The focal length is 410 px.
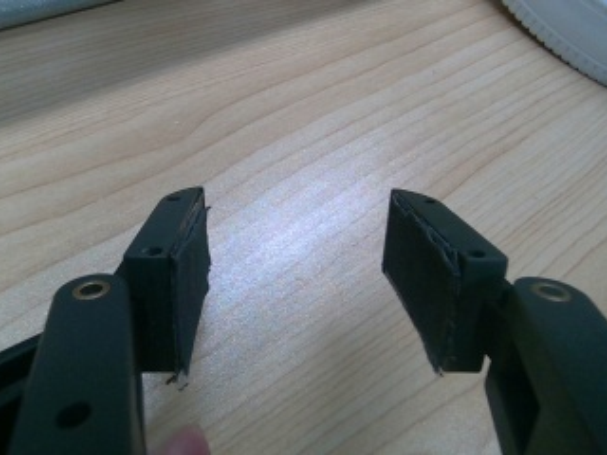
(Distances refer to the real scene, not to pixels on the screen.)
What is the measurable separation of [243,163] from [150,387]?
0.078m

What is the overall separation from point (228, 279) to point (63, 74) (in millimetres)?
98

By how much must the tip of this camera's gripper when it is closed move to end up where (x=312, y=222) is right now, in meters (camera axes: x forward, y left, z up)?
(0.032, -0.006, -0.003)

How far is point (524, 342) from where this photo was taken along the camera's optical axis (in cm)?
6.8

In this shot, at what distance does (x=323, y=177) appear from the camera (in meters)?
0.149

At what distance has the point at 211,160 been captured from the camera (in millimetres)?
141

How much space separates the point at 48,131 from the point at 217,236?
0.221 ft

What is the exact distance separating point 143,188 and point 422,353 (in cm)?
10.1

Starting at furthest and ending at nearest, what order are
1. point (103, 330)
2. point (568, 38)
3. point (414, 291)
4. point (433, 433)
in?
point (568, 38) → point (433, 433) → point (414, 291) → point (103, 330)

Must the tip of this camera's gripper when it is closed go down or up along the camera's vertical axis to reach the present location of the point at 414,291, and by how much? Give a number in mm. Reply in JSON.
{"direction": "down", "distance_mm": 19}

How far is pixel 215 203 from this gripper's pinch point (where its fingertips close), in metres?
0.036

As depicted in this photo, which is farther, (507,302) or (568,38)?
(568,38)

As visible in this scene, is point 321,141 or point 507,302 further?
point 321,141

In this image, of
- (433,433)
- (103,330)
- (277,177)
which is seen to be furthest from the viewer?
(277,177)

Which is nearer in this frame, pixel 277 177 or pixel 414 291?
pixel 414 291

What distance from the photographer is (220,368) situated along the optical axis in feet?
0.363

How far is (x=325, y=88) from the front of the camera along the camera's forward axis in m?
0.171

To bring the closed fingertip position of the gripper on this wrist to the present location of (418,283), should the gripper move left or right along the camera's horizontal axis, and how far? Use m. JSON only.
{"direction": "right", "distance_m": 0.029}

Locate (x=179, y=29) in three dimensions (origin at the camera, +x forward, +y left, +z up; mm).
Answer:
(168, 52, 83)

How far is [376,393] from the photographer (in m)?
0.118

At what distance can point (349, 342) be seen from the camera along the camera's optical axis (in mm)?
123

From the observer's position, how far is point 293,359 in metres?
0.117

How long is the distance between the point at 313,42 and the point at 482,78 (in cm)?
8.2

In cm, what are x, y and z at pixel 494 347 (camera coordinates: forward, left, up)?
(7.8, -3.4, -2.2)

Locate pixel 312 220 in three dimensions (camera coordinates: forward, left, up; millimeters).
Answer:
(140, -3, 2)

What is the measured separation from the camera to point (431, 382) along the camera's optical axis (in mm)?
124

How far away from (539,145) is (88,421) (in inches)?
7.81
